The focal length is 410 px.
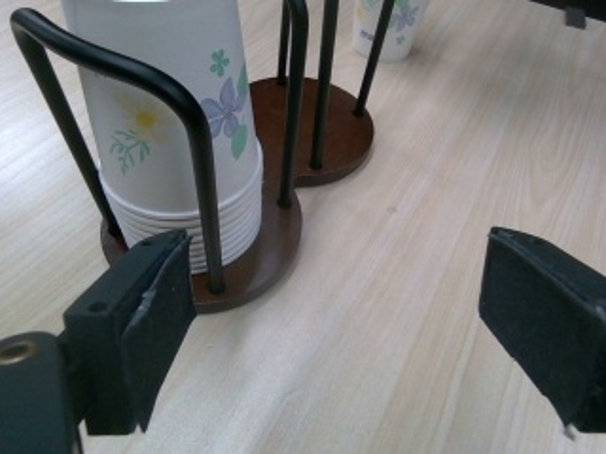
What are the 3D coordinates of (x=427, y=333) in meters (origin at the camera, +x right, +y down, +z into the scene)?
(0.061, 0.053, 0.204)

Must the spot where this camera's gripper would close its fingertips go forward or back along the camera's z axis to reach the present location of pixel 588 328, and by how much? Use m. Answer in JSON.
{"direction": "back", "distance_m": 0.046}

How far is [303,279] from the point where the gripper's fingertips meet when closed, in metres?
0.11

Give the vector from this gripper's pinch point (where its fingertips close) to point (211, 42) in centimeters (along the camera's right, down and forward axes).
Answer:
(-3.7, -6.5, 1.3)

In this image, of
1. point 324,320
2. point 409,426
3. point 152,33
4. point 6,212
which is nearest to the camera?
point 152,33

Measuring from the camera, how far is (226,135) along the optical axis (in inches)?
5.98

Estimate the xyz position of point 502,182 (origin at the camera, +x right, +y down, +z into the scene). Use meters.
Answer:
(0.134, -0.030, 0.277)

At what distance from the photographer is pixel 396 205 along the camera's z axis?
25.6 centimetres

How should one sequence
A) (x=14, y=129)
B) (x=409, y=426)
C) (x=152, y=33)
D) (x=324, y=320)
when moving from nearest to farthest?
(x=152, y=33) < (x=409, y=426) < (x=324, y=320) < (x=14, y=129)

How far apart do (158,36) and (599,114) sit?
362 millimetres

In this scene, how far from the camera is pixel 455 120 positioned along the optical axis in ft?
1.04

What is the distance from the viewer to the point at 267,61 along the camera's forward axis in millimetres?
346

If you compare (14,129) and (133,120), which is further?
(14,129)

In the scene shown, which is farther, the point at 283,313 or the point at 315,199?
the point at 315,199

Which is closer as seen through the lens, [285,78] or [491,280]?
[491,280]

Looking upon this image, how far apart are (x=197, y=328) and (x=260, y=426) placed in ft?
0.18

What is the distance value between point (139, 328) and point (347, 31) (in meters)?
0.39

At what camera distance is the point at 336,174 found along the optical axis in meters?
0.26

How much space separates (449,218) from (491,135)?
0.10 meters

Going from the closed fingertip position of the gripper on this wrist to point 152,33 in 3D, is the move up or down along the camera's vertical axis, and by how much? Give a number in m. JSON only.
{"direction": "up", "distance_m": 0.063}

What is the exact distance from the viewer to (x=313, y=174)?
0.827 feet

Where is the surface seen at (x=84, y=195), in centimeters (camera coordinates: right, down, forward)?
(-12.9, -1.8, 23.9)

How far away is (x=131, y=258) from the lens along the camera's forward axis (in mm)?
83

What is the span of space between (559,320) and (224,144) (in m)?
0.12

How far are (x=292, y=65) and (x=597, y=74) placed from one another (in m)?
0.35

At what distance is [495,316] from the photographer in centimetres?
9.7

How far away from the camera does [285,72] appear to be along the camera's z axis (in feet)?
0.98
